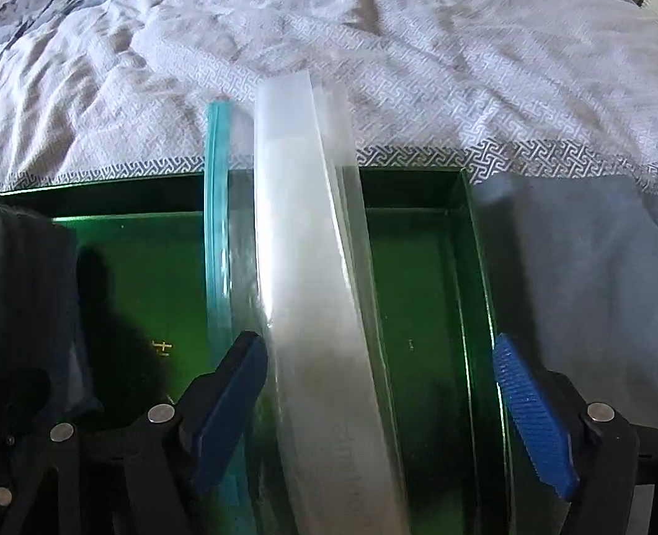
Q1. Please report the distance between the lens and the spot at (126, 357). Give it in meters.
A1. about 0.179 meters

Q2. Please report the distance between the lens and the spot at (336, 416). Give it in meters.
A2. about 0.139 meters

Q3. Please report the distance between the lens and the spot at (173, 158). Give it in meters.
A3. about 0.234 meters

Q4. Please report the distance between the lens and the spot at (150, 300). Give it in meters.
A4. about 0.192 meters

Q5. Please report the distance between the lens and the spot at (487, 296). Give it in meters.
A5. about 0.156 meters

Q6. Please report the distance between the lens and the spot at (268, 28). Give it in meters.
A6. about 0.297 meters

